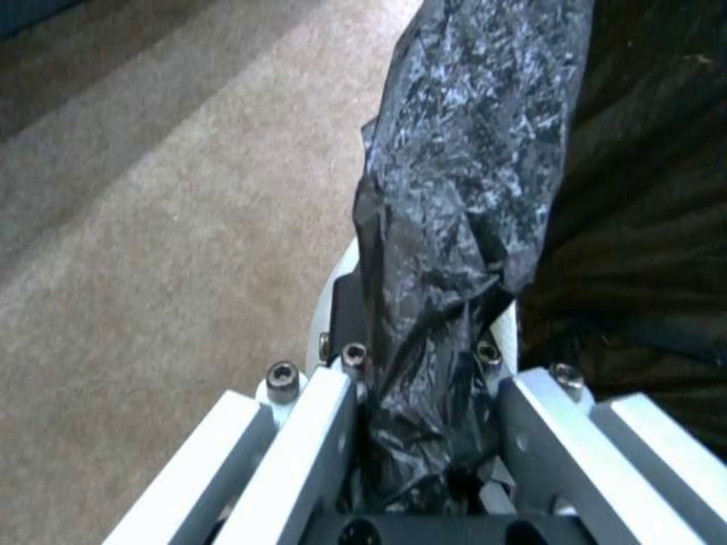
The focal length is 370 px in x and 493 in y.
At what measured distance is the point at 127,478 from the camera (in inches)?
14.24

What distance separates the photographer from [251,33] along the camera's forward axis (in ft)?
2.212

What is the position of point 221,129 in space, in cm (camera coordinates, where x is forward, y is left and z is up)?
(56.6, 21.3, 16.0)

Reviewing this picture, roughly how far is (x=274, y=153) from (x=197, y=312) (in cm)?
22.6

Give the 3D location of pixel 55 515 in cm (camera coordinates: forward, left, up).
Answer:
(33.7, 27.9, -17.0)

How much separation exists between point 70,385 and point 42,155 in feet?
0.806

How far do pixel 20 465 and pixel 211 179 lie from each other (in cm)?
31.4

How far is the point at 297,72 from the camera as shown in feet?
2.178

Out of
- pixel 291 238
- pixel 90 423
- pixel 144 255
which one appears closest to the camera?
pixel 90 423

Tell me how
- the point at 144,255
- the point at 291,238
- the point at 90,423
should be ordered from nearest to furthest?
the point at 90,423, the point at 144,255, the point at 291,238

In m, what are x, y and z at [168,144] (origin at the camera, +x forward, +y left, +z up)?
(0.531, 0.276, 0.134)

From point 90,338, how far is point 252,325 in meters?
0.171

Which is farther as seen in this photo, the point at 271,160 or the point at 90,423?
the point at 271,160

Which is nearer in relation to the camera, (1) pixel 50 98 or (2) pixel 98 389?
(2) pixel 98 389

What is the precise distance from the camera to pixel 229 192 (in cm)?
52.4

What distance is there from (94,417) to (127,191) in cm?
22.1

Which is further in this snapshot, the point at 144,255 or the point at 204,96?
the point at 204,96

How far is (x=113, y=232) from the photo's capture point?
0.456m

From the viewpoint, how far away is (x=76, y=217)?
0.452 m

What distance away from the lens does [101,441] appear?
36.8cm

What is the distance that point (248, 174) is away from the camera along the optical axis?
1.791 ft

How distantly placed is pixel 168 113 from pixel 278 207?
7.89 inches

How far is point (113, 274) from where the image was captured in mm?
436
